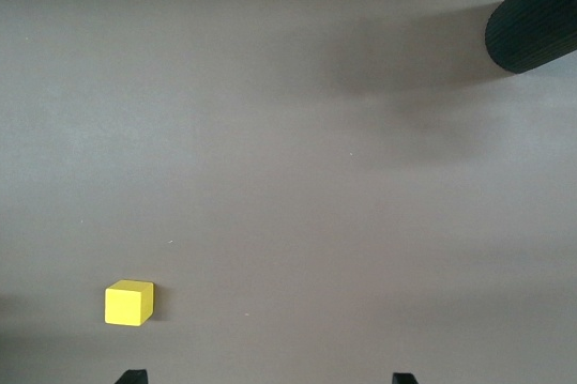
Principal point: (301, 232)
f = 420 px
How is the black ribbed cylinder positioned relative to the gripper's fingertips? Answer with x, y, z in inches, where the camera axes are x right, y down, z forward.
(10.1, -10.4, 9.2)
